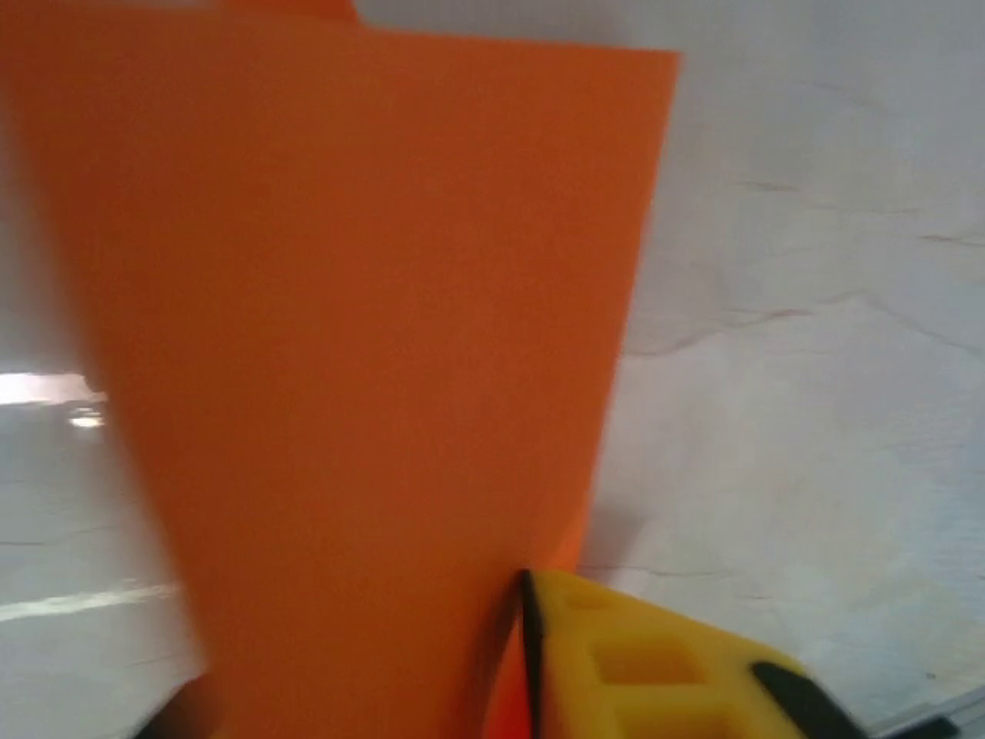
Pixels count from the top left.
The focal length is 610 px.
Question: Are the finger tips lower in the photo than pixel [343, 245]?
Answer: Yes.

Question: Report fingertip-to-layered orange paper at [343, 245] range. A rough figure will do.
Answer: 57 mm.

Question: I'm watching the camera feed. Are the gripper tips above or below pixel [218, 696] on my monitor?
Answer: Above.

